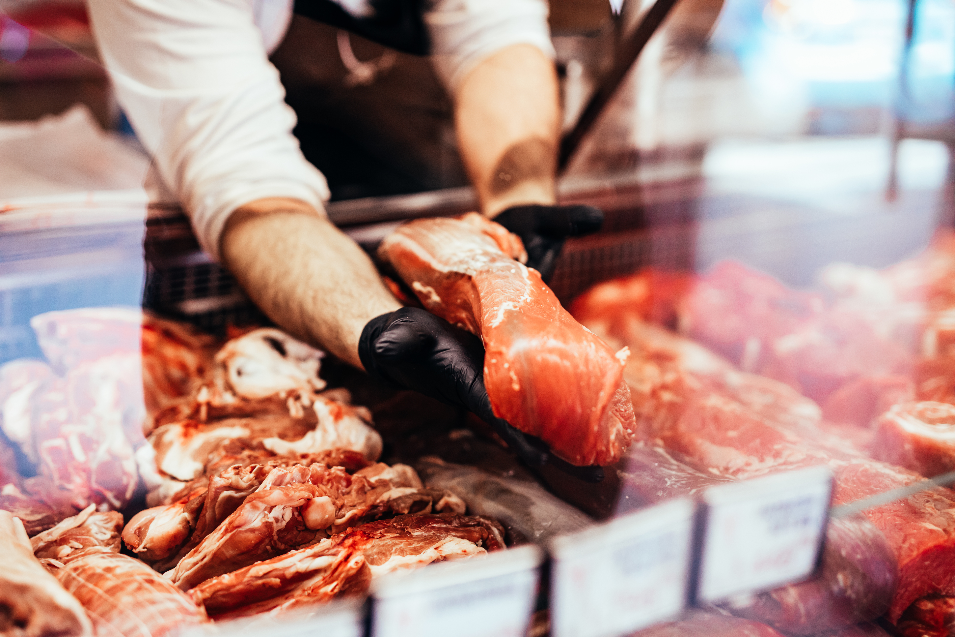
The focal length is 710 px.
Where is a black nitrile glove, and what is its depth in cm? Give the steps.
Pixel: (446, 374)
Edges: (371, 319), (599, 479)
Size in the image = √((599 - 371)² + (479 - 319)²) = 279 px
Real size ≈ 20.6 cm
Depth = focal length · real size / size in the image = 710 · 20.6 / 279 = 52.4 cm
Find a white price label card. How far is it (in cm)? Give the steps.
Pixel: (762, 532)
Edges: (696, 589), (831, 474)
Size in the image = √((831 - 696)² + (589 - 474)²) = 177 px
Real size ≈ 11.3 cm
Depth = focal length · real size / size in the image = 710 · 11.3 / 177 = 45.3 cm
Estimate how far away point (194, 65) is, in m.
0.738
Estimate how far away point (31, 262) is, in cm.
69.2
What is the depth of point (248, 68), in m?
0.751
